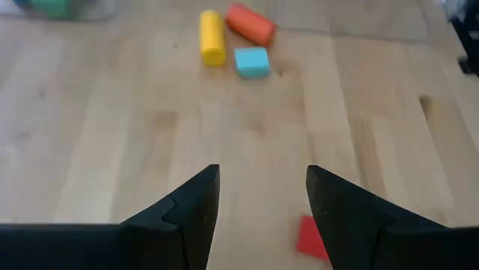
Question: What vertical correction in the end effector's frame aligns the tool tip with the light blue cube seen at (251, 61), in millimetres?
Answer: up by 42 millimeters

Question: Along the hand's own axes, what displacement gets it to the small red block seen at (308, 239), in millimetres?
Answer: right by 45 millimeters, then down by 91 millimeters, then forward by 61 millimeters

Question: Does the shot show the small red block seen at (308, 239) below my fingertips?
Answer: yes

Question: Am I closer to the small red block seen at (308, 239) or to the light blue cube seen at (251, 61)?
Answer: the small red block

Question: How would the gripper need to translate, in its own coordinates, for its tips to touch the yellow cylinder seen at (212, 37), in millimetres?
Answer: left by 44 millimeters, then up by 68 millimeters, then forward by 199 millimeters

